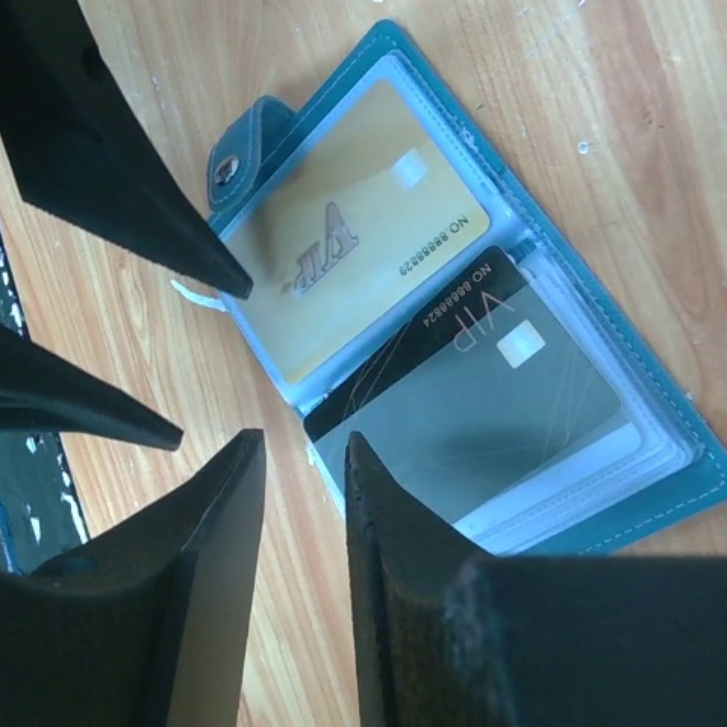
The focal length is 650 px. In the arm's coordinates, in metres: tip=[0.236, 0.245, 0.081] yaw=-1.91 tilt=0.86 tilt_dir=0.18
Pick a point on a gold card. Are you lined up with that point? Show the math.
Gold card: pixel (373, 212)
Spot straight below the gripper: (393, 404)
Gap right in the image ≈ -0.009 m
Gap up in the image ≈ 0.056 m
Image right, in the arm's axes = (cos(yaw), sin(yaw)) = (cos(-1.91), sin(-1.91)) = (-0.333, -0.943)
Image up, in the arm's axes = (-sin(yaw), cos(yaw)) = (0.943, -0.333)
Move = gap right · image right + gap up · image up = -0.009 · (-0.333, -0.943) + 0.056 · (0.943, -0.333) = (0.056, -0.010) m
Target = tip + move = (0.236, 0.245) + (0.056, -0.010) = (0.292, 0.235) m
Length of the move = √(0.056² + (-0.010)²) = 0.057 m
Lined up (within 0.02 m)? 0.057 ≥ 0.02, so no
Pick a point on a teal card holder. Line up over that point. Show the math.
Teal card holder: pixel (645, 491)
Spot straight below the gripper: (393, 404)
Gap right in the image ≈ 0.068 m
Gap up in the image ≈ -0.015 m
Image right, in the arm's axes = (cos(yaw), sin(yaw)) = (cos(-1.91), sin(-1.91)) = (-0.333, -0.943)
Image up, in the arm's axes = (-sin(yaw), cos(yaw)) = (0.943, -0.333)
Move = gap right · image right + gap up · image up = 0.068 · (-0.333, -0.943) + (-0.015) · (0.943, -0.333) = (-0.037, -0.059) m
Target = tip + move = (0.236, 0.245) + (-0.037, -0.059) = (0.199, 0.186) m
Length of the move = √((-0.037)² + (-0.059)²) = 0.070 m
Lined up to begin with (within 0.02 m)? 0.070 ≥ 0.02, so no
